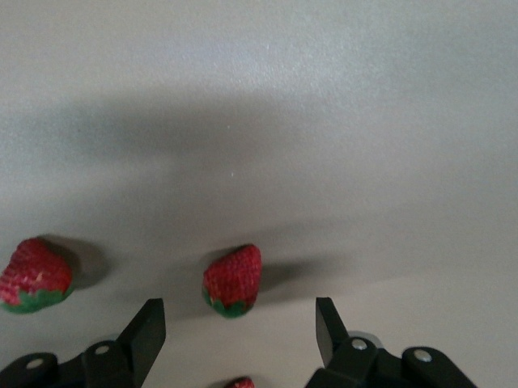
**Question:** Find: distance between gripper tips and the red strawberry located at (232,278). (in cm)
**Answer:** The distance from the fingertips to the red strawberry located at (232,278) is 1.6 cm.

